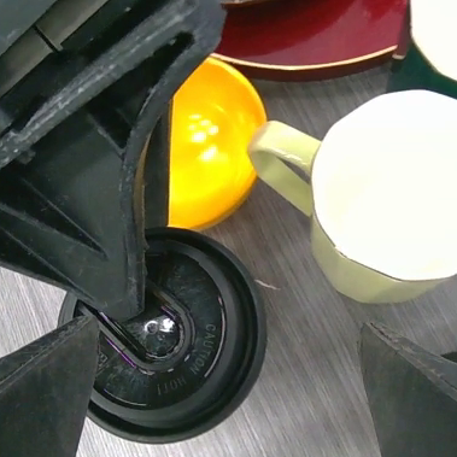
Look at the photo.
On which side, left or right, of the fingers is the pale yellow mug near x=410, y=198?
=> Should be right.
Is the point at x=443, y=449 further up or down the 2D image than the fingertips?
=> In the 2D image, the point at x=443, y=449 appears further down.
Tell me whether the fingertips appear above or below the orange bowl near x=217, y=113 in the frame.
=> The fingertips appear below the orange bowl near x=217, y=113 in the frame.
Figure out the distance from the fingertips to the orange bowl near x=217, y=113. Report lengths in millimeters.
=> Distance is 191 mm.
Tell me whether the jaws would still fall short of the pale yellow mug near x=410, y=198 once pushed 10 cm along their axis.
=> no
